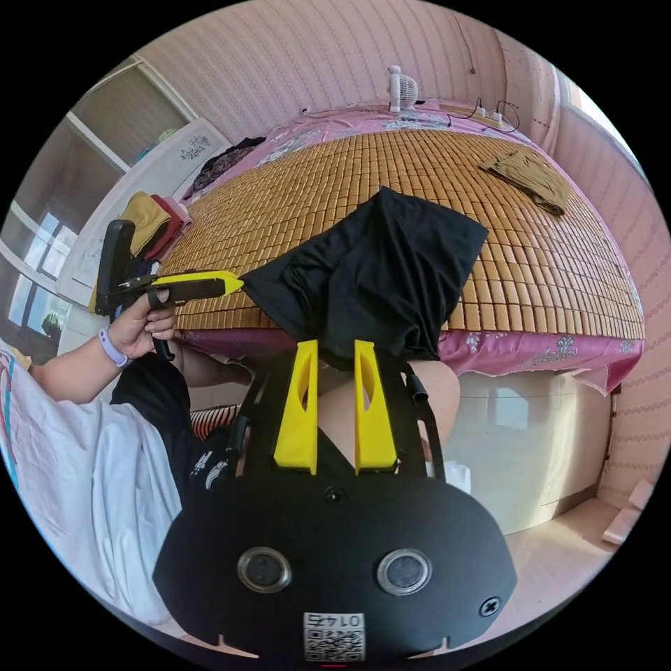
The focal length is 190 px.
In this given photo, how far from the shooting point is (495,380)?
635 mm

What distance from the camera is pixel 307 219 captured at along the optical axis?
40.3 centimetres

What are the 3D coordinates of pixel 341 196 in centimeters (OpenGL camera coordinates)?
(1.0, 36.0, -40.2)

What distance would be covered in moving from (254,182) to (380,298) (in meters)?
0.789

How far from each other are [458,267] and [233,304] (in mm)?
435

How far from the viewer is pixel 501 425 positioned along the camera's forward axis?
1.893 ft

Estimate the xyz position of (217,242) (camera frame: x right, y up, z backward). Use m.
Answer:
(-0.379, 0.317, -0.503)

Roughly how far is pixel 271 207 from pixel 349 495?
0.656 m

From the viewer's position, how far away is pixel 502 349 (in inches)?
9.67

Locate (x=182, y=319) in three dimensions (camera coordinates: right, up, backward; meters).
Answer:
(-0.439, 0.067, -0.447)

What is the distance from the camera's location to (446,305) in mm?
254

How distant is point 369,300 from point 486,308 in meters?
0.180

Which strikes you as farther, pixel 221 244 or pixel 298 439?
pixel 221 244

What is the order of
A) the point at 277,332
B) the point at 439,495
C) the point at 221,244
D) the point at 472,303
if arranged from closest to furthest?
the point at 439,495, the point at 472,303, the point at 277,332, the point at 221,244

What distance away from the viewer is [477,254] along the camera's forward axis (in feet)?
0.857

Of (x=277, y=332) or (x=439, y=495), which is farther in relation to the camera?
(x=277, y=332)

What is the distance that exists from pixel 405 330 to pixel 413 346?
0.024 meters

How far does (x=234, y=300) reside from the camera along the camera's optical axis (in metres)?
0.391

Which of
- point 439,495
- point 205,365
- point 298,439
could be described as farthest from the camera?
point 205,365

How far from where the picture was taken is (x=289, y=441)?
63mm

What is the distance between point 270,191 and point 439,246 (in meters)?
0.582

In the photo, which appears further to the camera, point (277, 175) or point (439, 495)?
point (277, 175)

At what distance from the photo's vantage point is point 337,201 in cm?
40.1
